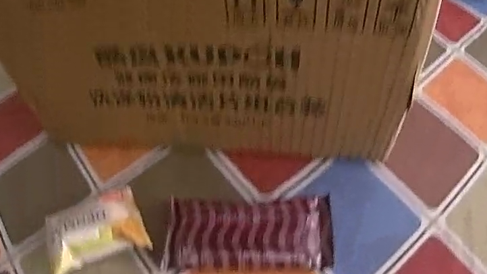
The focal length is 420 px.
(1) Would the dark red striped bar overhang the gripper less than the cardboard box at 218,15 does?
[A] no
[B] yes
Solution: [B] yes
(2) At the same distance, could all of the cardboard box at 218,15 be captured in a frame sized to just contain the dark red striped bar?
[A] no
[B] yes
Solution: [A] no
